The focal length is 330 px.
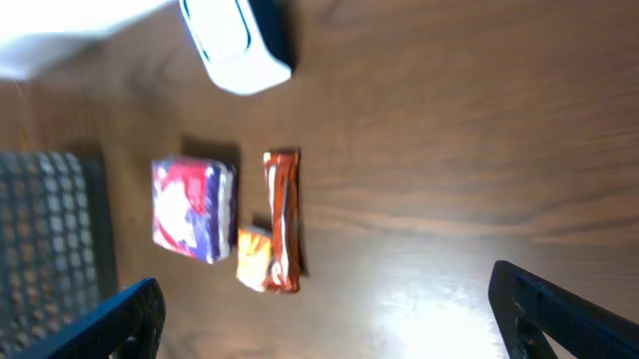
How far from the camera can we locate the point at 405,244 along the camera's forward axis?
0.346 meters

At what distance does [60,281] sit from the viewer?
0.578m

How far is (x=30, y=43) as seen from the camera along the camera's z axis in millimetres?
628

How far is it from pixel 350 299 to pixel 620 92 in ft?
1.047

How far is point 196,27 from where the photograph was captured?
0.361 m

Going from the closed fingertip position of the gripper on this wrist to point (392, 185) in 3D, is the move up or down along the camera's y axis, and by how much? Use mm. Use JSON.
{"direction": "up", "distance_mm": 26}

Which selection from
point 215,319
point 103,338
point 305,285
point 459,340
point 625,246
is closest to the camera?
point 103,338

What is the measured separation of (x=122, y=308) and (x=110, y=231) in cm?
69.9

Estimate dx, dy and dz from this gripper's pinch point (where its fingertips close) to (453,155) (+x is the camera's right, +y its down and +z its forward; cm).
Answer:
(13.3, -5.7, 21.7)

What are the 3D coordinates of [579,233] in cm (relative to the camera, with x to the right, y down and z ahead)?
(21.9, 4.6, 26.7)

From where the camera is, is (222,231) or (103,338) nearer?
(103,338)

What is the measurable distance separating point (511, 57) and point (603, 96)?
7.4 cm

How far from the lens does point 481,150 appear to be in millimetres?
299

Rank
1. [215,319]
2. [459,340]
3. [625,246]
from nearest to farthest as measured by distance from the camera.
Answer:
[625,246], [459,340], [215,319]

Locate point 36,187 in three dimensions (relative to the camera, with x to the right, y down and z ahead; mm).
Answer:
(-479, 17, 548)

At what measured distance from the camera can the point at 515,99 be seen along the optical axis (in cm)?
28.1

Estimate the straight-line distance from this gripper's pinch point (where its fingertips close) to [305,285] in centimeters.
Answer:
34.3

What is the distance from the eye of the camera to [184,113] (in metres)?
0.508

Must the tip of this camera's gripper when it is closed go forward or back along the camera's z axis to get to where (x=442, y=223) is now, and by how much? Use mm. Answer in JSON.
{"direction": "forward", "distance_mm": 229}

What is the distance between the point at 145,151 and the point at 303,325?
40.3 cm

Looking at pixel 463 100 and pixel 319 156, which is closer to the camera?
pixel 463 100

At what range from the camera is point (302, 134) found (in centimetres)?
39.9

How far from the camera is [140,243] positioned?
2.009 ft

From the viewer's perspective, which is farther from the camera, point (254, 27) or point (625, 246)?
point (254, 27)

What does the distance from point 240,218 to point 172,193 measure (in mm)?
98

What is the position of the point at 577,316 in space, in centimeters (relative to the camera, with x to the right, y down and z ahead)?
(5.2, 2.7, 6.4)

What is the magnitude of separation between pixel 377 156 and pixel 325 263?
149mm
